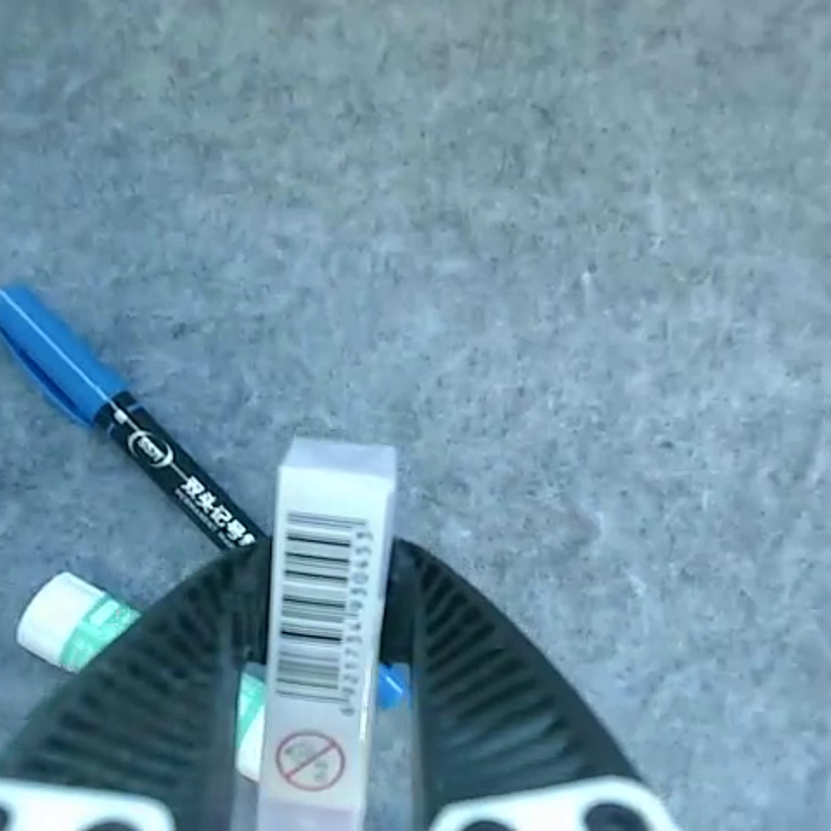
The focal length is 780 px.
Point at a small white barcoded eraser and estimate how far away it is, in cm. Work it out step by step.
Pixel: (321, 606)
Opposite edges: (269, 634), (379, 640)
Apparent span = sqrt((379 - 269)^2 + (640 - 634)^2) = 110 px
Physical span ≈ 1.7 cm
Depth = focal length * physical span / apparent span = 780 * 1.7 / 110 = 12.1 cm
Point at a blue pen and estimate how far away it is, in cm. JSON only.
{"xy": [118, 435], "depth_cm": 19.0}
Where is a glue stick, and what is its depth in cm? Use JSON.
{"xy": [77, 620], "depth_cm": 18.5}
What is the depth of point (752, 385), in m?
0.18
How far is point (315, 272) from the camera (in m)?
0.19
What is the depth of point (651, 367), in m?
0.18
